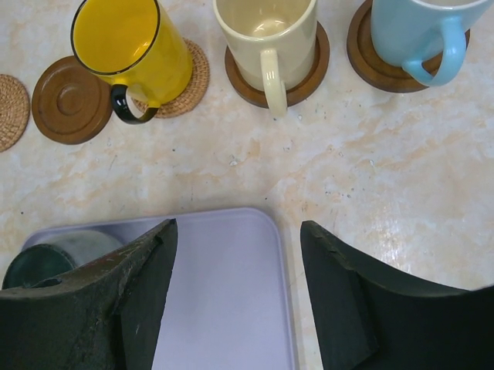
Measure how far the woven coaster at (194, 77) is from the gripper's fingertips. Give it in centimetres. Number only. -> 23.9
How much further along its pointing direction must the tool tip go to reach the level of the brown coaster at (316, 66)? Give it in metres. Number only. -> 0.210
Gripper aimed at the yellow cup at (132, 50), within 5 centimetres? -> No
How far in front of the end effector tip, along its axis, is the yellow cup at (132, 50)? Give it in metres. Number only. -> 0.236
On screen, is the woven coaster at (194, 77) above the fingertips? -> Yes
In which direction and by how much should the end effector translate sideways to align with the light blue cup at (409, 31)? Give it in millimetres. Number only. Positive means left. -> -126
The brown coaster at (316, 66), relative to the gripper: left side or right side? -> right
